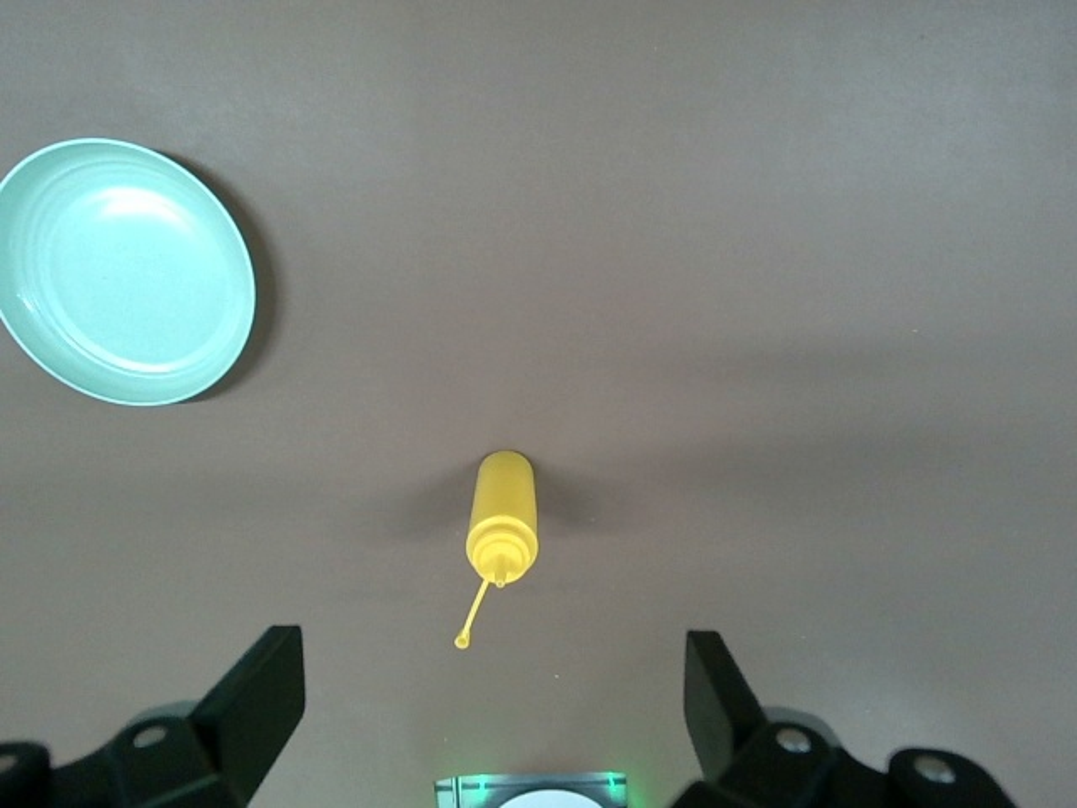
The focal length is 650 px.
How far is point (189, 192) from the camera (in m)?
0.482
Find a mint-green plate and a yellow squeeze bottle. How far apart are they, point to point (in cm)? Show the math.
Mint-green plate: pixel (125, 261), depth ≈ 50.1 cm
Yellow squeeze bottle: pixel (502, 534), depth ≈ 41.0 cm
Offset in the image plane ≈ 35.6 cm
Depth offset = 50.1 - 41.0 = 9.1 cm
Total distance = √(offset in the image plane² + depth offset²) = √(35.6² + 9.1²) = 36.7 cm
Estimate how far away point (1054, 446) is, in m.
0.571
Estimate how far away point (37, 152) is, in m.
0.459
